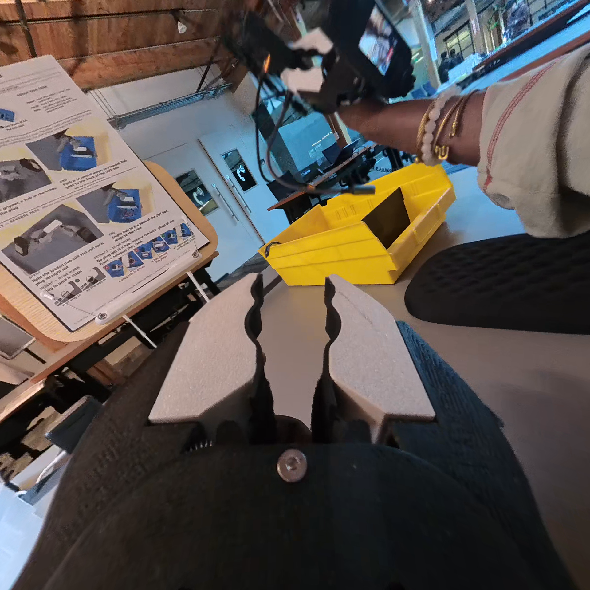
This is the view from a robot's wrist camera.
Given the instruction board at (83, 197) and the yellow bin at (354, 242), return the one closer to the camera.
the yellow bin

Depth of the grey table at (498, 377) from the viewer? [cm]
17.2 centimeters

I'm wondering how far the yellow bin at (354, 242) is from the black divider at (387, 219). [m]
0.140 meters

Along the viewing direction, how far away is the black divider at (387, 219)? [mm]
422 millimeters

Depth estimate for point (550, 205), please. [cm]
21.3 centimeters

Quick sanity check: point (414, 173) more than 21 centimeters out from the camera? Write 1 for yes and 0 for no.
1

